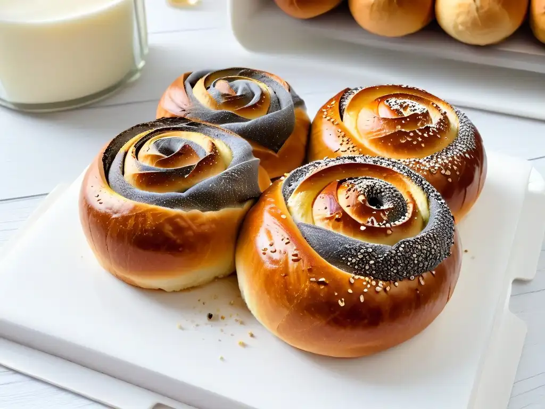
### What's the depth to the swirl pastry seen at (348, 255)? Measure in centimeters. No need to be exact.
Around 38 cm.

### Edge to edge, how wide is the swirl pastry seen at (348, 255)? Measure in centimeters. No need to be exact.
It measures about 9 cm.

